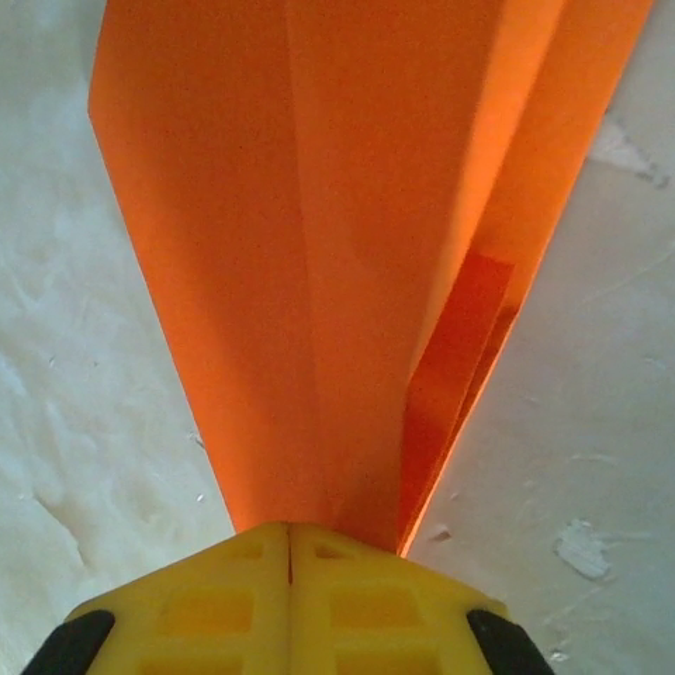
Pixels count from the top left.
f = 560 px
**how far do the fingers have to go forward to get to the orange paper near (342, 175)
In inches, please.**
~0.6 inches

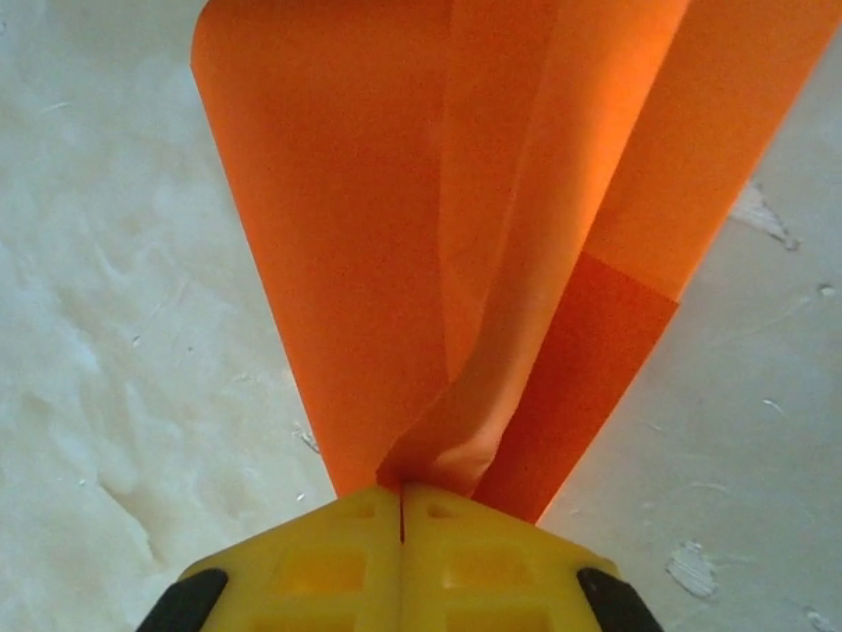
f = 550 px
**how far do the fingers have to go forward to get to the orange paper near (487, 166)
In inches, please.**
~1.0 inches

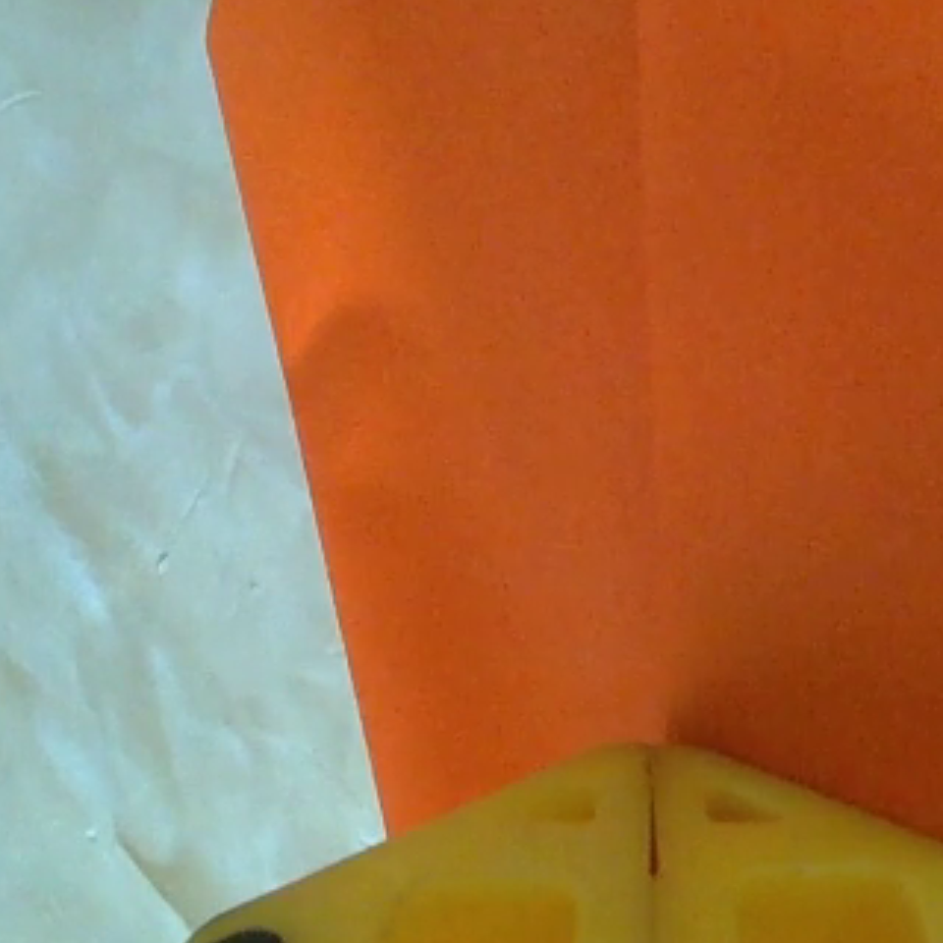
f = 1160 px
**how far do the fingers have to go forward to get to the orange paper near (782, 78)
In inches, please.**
~0.6 inches

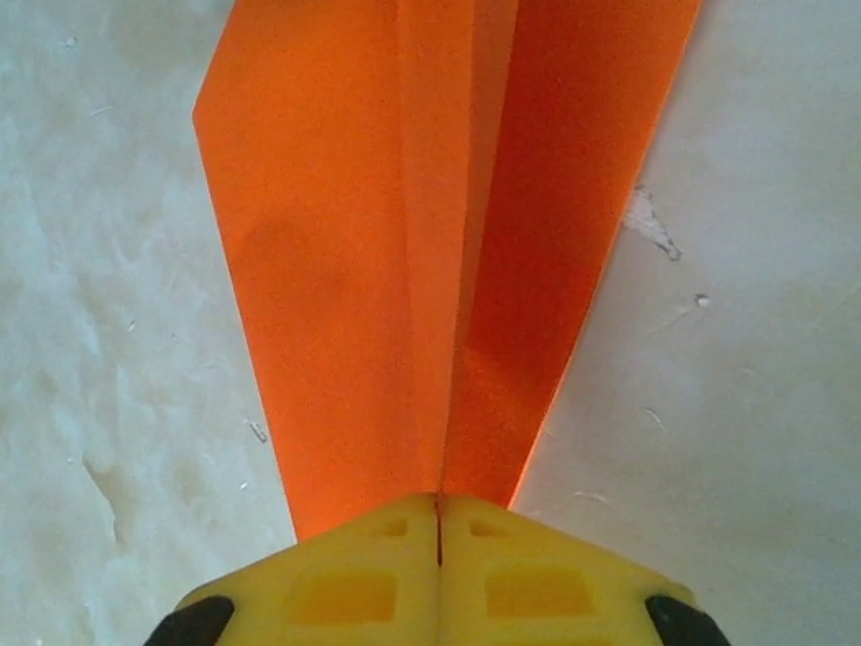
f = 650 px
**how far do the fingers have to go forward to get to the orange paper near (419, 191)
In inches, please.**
~1.5 inches

